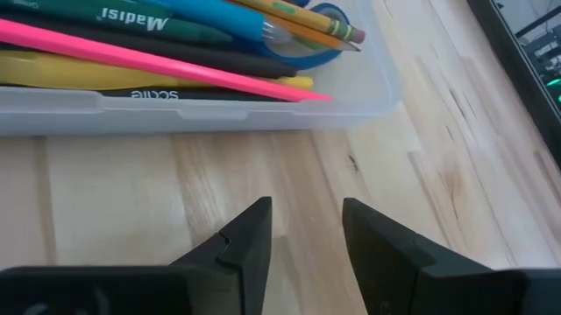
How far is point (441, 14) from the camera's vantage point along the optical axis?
31.4cm

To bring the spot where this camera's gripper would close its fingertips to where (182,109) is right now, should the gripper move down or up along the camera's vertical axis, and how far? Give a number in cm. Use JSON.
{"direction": "up", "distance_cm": 3.4}

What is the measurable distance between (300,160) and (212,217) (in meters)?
0.056

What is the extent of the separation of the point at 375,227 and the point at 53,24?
0.118m

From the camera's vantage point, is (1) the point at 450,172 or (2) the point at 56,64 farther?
(1) the point at 450,172

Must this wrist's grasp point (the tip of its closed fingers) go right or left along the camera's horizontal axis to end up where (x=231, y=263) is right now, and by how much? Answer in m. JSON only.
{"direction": "left", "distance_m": 0.021}

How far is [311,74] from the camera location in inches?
6.95

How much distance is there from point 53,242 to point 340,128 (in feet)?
0.480

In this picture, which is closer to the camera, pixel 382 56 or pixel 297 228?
pixel 297 228

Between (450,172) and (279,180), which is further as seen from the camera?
(450,172)

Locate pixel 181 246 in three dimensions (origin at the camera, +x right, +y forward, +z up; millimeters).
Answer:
(-39, 112, -34)

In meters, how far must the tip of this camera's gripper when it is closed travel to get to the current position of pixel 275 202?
0.031

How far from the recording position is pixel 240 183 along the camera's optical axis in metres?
0.133

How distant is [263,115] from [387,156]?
10.6cm

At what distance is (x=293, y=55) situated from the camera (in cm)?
14.8

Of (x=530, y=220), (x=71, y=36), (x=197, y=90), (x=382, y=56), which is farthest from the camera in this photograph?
(x=530, y=220)

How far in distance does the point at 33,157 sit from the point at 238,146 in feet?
0.255

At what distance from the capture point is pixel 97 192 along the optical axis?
4.14 inches

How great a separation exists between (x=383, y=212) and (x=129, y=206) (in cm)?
13.2

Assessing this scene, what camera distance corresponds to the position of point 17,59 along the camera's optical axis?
8.7 centimetres

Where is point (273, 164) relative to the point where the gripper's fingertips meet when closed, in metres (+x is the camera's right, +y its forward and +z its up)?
(-0.015, 0.035, 0.016)

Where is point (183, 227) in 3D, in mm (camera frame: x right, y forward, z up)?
(-39, 115, -27)

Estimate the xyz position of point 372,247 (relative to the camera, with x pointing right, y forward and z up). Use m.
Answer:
(0.025, 0.079, -0.024)

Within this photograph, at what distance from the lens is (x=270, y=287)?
0.122 metres

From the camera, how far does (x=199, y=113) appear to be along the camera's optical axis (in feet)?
0.310

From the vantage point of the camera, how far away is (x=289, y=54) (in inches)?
5.84

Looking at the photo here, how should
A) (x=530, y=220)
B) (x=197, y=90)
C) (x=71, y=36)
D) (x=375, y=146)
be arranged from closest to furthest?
(x=71, y=36) → (x=197, y=90) → (x=375, y=146) → (x=530, y=220)
